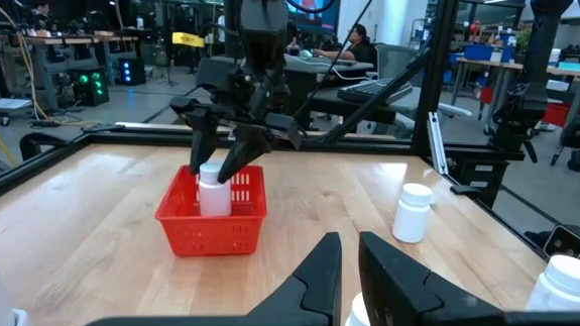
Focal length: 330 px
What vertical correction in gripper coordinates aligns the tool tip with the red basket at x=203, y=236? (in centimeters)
11.7 cm down.

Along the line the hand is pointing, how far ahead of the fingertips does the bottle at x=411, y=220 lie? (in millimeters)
280 mm.

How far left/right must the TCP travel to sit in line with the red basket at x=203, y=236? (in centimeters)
13.3 cm to the left.

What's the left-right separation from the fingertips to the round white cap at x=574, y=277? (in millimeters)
206 mm to the right.

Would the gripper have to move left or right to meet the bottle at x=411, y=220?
Right.

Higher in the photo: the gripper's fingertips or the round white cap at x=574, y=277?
The gripper's fingertips.

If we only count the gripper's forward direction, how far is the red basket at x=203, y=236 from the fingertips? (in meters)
0.216 m.

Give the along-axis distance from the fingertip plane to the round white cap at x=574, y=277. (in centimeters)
13.3 cm.

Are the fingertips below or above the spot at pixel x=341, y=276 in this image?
Above.

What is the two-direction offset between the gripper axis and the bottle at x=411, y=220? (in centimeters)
10.9 cm to the right; 12.9 cm down.

